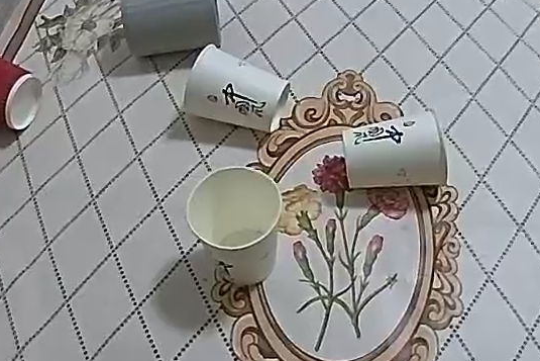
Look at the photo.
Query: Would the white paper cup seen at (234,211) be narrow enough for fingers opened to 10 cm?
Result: Yes
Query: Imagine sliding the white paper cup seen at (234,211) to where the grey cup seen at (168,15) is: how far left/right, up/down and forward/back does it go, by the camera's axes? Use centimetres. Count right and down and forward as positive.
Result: [-9.8, -20.9, 13.0]
